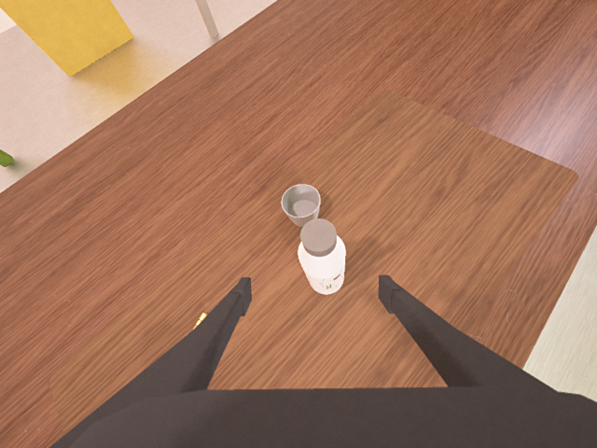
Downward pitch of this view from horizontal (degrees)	62 degrees
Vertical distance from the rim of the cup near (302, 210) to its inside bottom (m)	0.032 metres
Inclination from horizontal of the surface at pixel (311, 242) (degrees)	1 degree
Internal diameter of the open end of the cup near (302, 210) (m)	0.051 metres
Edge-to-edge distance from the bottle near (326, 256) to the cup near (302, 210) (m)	0.048 metres
